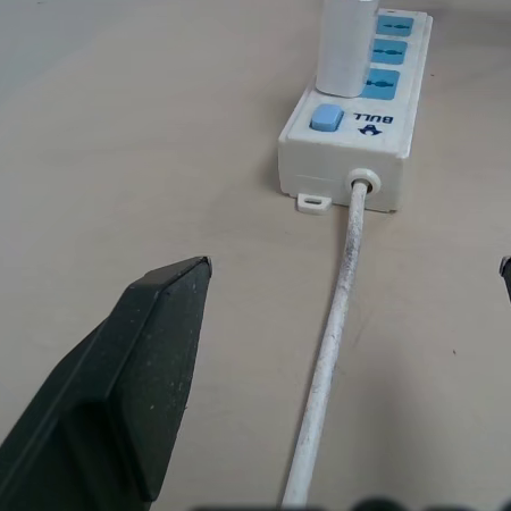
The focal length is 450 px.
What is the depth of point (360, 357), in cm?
15.0
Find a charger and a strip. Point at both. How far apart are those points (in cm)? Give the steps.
Charger: pixel (348, 32), depth ≈ 19.0 cm
Strip: pixel (348, 152), depth ≈ 18.4 cm
Offset in the image plane ≈ 5.3 cm
Depth offset = 19.0 - 18.4 = 0.6 cm
Straight-line distance = √(offset in the image plane² + depth offset²) = √(5.3² + 0.6²) = 5.3 cm
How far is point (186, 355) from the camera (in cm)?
8.5
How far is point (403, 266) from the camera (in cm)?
18.1
